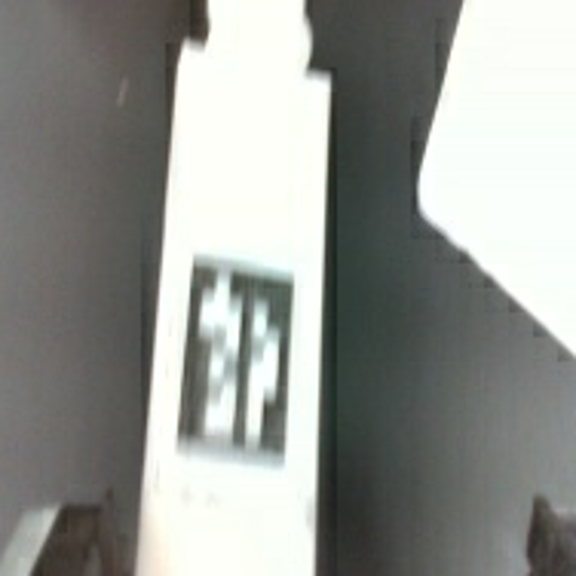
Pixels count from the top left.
For point <430, 280> and point <271, 531>, how much farther from the camera is the first? (in cm) -> 4.2
How far away from the viewer does point <93, 329> sit? (in cm) -> 11.8
distance point <427, 454> and point <93, 329>
(in cm) -> 8.4
Depth of point <409, 556> from the viewer? (in cm) -> 11.7
What's the z-distance of point <78, 38> from the camera? (in cm) -> 12.8
From the camera, how far is point <96, 29>? (in cm) -> 12.9
